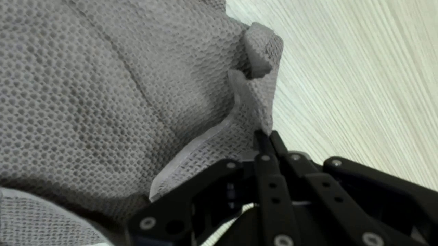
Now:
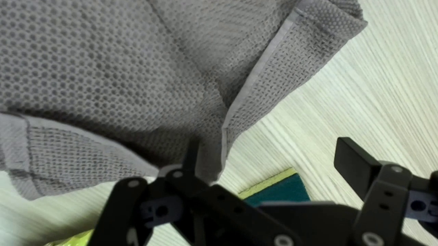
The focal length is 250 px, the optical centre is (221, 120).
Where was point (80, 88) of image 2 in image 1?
[60, 158]
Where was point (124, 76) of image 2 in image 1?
[105, 145]
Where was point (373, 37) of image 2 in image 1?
[335, 107]
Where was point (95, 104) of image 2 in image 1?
[74, 173]
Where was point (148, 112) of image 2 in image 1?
[127, 178]
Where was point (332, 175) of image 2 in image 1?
hidden
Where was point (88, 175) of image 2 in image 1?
[58, 240]
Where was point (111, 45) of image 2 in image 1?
[95, 118]
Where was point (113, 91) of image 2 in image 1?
[93, 161]
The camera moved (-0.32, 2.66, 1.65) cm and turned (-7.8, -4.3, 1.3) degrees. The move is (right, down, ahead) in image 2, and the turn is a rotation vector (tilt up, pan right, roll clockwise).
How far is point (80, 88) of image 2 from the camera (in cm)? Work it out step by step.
Match in image 1: (60, 158)
Lens distortion: small
Without the rotation = (60, 158) rotated by (7.8, 4.3, -1.3) degrees = (88, 126)
Shift in y = 126 - 88 = 38 px
Pixels from centre = 126 - 120 = 6 px
Depth = (focal length · move down - pixels from centre · move ahead) / shift = (250 · 2.66 - 6 · 1.65) / 38 = (665 - 9.9) / 38 = 655.1 / 38 = 17.2 cm
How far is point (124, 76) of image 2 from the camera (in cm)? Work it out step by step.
Match in image 1: (105, 145)
Lens distortion: small
Without the rotation = (105, 145) rotated by (7.8, 4.3, -1.3) degrees = (128, 113)
Shift in y = 113 - 76 = 37 px
Pixels from centre = 113 - 120 = -7 px
Depth = (focal length · move down - pixels from centre · move ahead) / shift = (250 · 2.66 - (-7) · 1.65) / 37 = (665 - (-11.55)) / 37 = 676.55 / 37 = 18.3 cm
